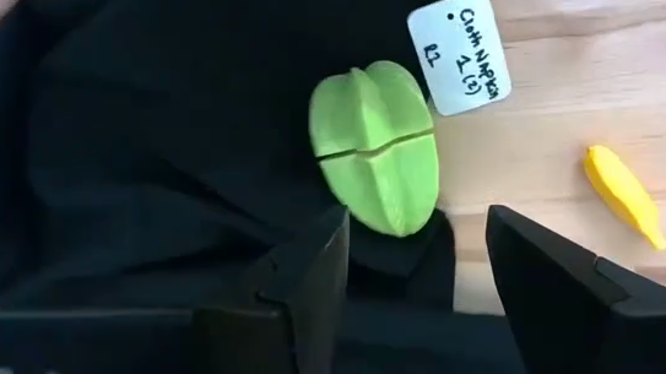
If the items were listed from top to bottom as they appear in the image, would the white paper tag located at (459, 52) come before the yellow-green star fruit located at (374, 163)?
1) yes
2) no
Answer: 1
Moving the white paper tag located at (459, 52) which way, right or left, would make it more off-centre in the picture?
1) left
2) right
Answer: 2
